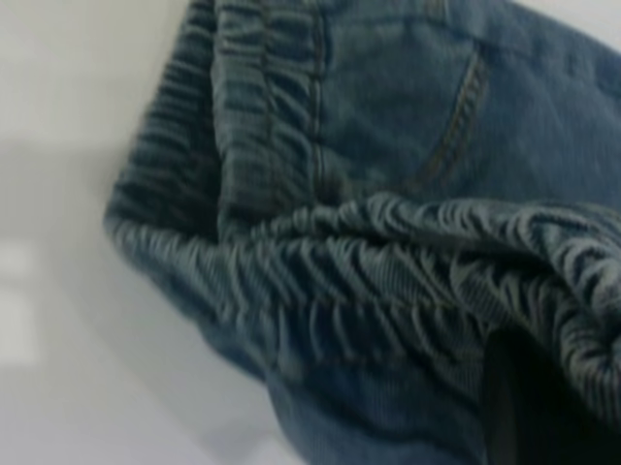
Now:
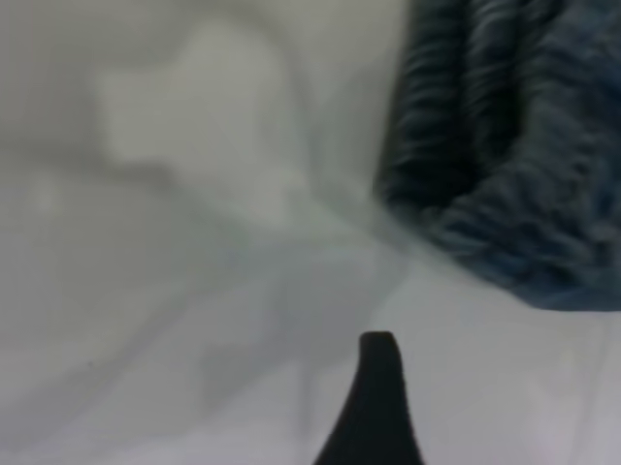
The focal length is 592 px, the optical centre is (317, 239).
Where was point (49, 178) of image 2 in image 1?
out of view
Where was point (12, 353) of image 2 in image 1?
out of view
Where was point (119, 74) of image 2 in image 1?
out of view
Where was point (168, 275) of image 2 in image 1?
out of view
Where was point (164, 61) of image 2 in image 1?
out of view
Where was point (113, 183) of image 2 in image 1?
out of view
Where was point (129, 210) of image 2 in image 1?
out of view
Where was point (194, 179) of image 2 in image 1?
out of view
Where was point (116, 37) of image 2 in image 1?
out of view
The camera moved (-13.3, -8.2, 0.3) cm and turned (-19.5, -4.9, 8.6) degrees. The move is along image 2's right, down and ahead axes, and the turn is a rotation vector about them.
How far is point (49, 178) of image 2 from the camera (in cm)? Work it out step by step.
Same point in image 1: out of view, so can't triangulate
Depth ≈ 12.0 cm
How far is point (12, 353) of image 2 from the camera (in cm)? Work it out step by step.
Same point in image 1: out of view, so can't triangulate
Depth ≈ 12.0 cm
